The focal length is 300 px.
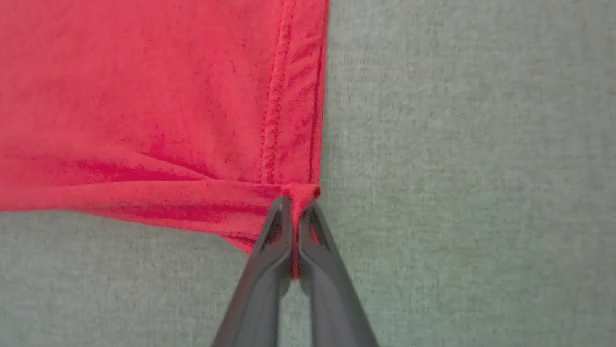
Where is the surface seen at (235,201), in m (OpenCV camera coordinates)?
(-0.027, 0.010, 0.111)

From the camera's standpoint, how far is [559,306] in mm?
112

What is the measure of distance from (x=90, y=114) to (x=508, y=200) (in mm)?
169

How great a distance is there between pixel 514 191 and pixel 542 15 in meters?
0.08

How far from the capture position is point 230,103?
4.63 inches

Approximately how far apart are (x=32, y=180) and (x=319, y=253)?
0.413ft

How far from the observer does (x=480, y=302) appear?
0.11 meters

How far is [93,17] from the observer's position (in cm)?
12.5

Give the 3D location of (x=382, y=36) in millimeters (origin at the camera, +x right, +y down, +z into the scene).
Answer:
(30, -56, 124)

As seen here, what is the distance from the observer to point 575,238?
0.11 metres

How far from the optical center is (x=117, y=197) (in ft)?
0.37

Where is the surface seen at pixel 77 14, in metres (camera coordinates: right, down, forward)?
(-0.103, -0.071, 0.126)

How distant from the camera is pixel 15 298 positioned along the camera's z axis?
123 mm

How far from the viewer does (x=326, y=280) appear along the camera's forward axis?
69mm

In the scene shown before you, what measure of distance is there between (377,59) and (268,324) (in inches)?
4.11

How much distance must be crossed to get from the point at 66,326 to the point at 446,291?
0.15 m

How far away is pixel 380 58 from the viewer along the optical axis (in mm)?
123
